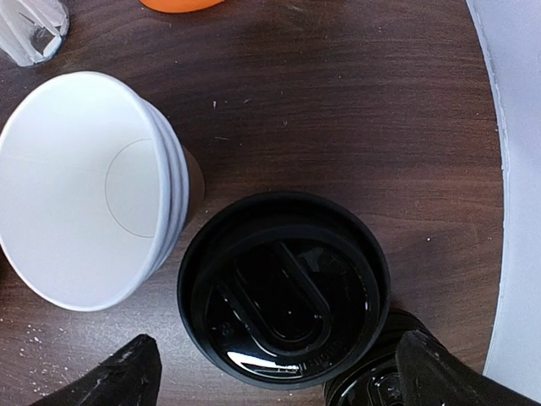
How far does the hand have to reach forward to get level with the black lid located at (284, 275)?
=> Around 16 mm to go.
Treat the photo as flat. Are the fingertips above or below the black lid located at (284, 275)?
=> The fingertips appear below the black lid located at (284, 275) in the photo.
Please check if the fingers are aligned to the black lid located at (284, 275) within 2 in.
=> Yes
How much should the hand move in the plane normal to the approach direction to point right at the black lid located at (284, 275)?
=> It's 2 mm right and 25 mm up in the gripper's frame.
